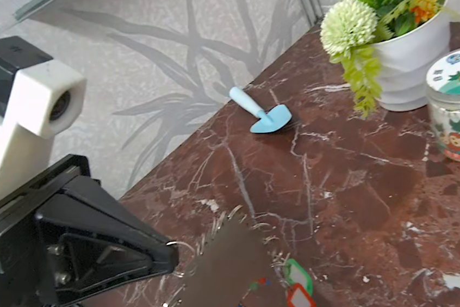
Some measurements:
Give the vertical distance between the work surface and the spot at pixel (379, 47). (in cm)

11.3 cm

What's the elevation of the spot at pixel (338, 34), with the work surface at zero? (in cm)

14.9 cm

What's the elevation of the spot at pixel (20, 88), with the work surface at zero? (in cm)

31.3 cm

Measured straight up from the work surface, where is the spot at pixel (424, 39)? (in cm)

10.0 cm

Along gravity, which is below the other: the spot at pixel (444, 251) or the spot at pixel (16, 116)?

The spot at pixel (444, 251)

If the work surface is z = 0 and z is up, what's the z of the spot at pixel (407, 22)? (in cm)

12.0 cm

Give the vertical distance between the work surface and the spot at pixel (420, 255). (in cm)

0.0 cm

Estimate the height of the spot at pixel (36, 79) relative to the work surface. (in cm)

31.2 cm

